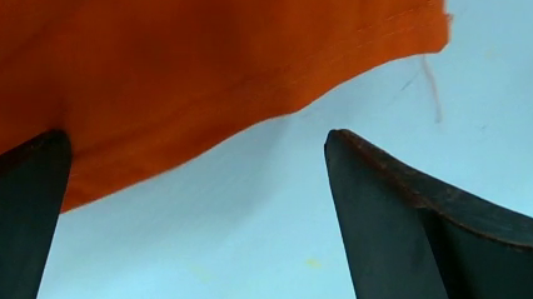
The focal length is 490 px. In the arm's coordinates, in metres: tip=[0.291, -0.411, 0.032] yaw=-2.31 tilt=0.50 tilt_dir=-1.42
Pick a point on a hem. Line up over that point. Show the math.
Hem: at (243, 106)
Spot straight below the gripper: (190, 123)
Error right in the image: about 0.019 m
Error up in the image: about 0.001 m
Image right, in the arm's axes = (cos(yaw), sin(yaw)) = (cos(-2.31), sin(-2.31)) = (-0.674, -0.739)
Image up, in the arm's axes = (-sin(yaw), cos(yaw)) = (0.739, -0.674)
Move = error right * image right + error up * image up = 0.019 * (-0.674, -0.739) + 0.001 * (0.739, -0.674) = (-0.012, -0.015) m
Target = tip + move = (0.291, -0.411) + (-0.012, -0.015) = (0.279, -0.426) m
Distance to move = sqrt((-0.012)^2 + (-0.015)^2) = 0.019 m
Lined up before moving (within 0.02 m)? 0.019 < 0.02, so yes
